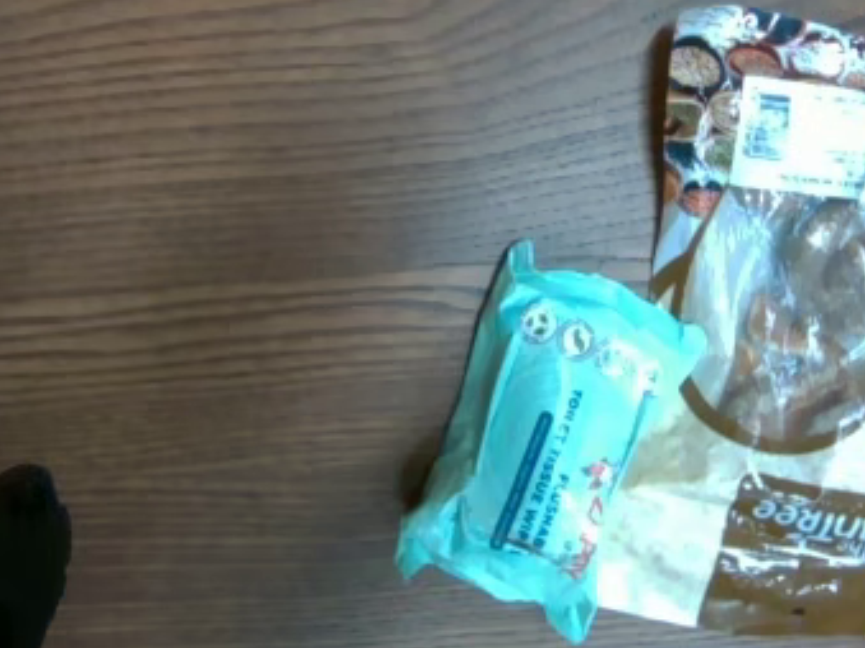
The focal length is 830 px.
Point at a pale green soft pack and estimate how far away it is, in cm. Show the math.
Pixel: (585, 358)
Edges: (485, 591), (613, 282)
Size in the image = sqrt((613 - 485)^2 + (591 - 282)^2) = 334 px
Real size ≈ 11.7 cm
Distance = focal length * real size / size in the image = 830 * 11.7 / 334 = 29.1 cm
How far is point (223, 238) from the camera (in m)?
0.315
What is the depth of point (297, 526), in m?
0.311
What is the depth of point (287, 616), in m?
0.310
